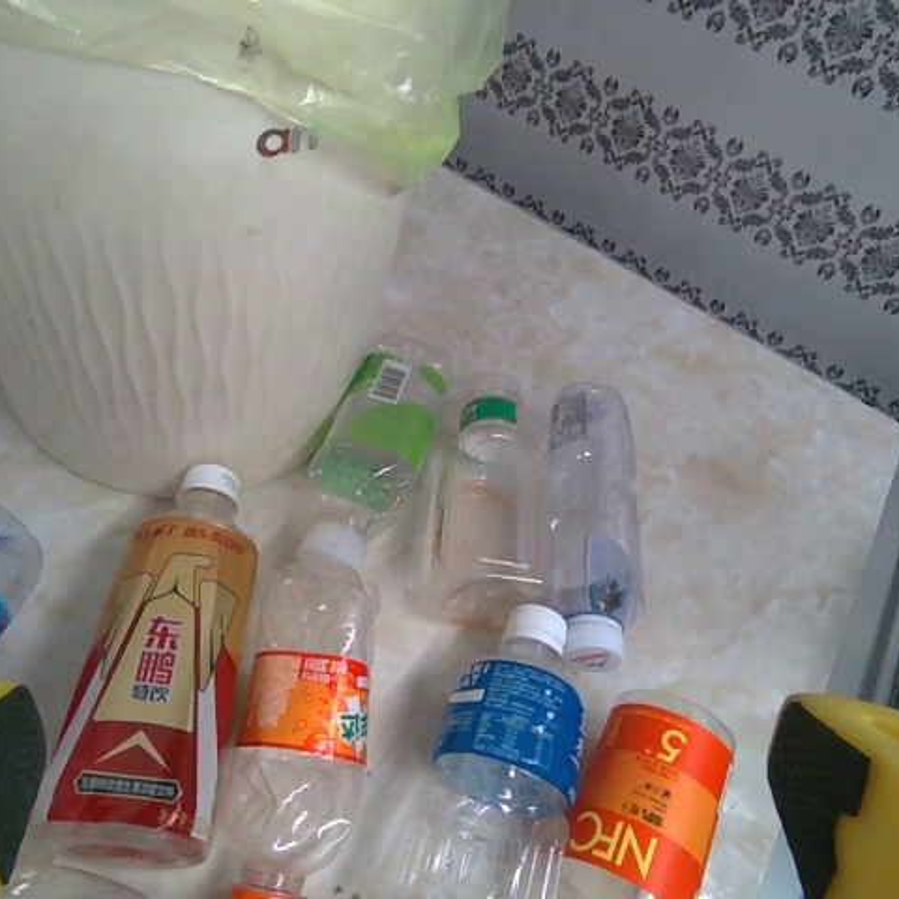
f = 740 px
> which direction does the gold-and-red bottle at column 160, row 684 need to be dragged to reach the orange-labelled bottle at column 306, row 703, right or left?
Right.
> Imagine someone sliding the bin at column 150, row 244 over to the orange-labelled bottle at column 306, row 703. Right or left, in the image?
Right.
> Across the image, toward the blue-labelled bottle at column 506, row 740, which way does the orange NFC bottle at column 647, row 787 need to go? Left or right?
Left.
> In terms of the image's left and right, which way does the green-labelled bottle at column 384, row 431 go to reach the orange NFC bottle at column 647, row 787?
Right.
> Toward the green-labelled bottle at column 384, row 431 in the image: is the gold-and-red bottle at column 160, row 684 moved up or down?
Up.
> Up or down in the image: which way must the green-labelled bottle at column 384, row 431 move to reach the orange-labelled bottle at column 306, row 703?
Down.
